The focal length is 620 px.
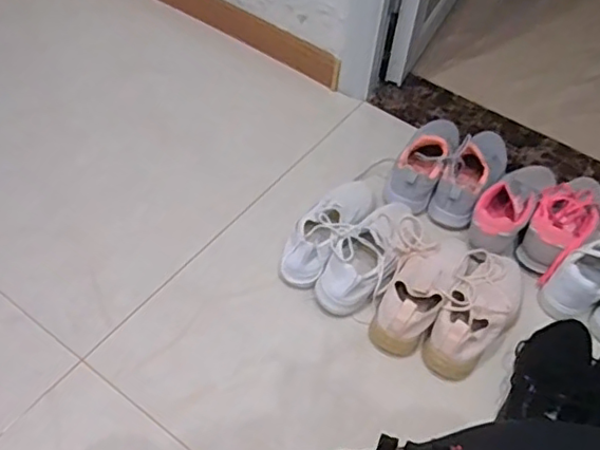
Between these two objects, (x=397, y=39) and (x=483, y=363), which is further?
(x=397, y=39)

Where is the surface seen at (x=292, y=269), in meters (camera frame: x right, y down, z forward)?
(-0.013, 0.071, 0.974)

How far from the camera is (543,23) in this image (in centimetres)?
162.7

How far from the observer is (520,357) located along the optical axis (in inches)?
35.86

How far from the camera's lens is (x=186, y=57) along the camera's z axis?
4.303ft

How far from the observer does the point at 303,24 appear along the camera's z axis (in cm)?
128.1

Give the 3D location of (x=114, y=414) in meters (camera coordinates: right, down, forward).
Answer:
(-0.256, 0.262, 0.852)

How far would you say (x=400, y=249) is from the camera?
1008 millimetres

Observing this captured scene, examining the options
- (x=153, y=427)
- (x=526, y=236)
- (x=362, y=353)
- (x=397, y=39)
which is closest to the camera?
(x=153, y=427)

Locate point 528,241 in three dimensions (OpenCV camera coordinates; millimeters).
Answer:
(383, 27, 1032)

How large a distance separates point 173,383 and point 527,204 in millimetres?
637

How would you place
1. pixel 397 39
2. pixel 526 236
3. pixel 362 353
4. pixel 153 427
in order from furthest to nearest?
pixel 397 39 → pixel 526 236 → pixel 362 353 → pixel 153 427

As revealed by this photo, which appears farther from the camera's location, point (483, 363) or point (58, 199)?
point (58, 199)

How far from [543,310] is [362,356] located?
30.6 cm

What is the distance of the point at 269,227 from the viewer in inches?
42.90

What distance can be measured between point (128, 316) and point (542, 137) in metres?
0.877

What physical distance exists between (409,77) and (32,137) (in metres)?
0.788

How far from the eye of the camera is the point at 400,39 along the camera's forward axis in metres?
1.247

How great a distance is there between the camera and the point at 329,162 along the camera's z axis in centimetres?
119.9

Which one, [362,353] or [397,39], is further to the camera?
[397,39]

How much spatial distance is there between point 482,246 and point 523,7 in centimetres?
94.6

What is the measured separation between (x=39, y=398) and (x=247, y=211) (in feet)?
1.478

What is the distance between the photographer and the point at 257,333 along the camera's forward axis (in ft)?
3.116
